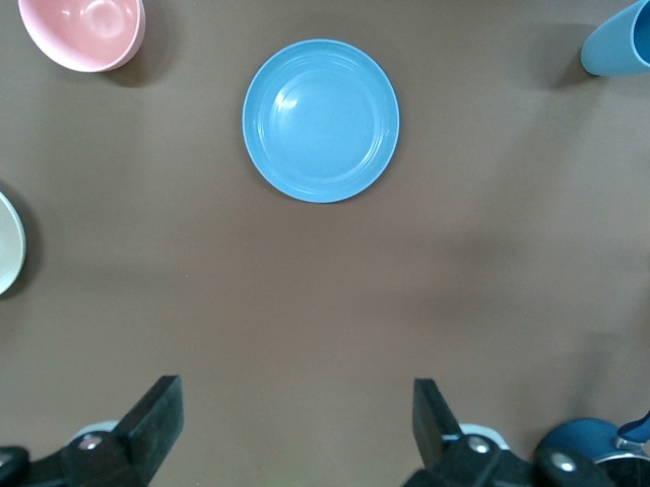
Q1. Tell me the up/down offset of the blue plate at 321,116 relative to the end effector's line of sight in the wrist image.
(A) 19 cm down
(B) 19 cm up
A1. B

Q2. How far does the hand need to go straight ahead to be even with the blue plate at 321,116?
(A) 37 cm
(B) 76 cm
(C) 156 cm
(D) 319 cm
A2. A

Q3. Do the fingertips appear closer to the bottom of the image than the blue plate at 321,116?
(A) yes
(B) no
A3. A

